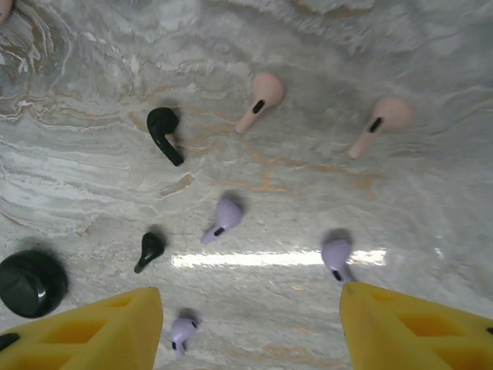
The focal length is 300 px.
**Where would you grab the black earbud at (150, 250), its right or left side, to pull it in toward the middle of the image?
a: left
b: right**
b

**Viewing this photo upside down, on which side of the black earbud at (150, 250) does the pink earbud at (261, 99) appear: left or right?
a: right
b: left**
b

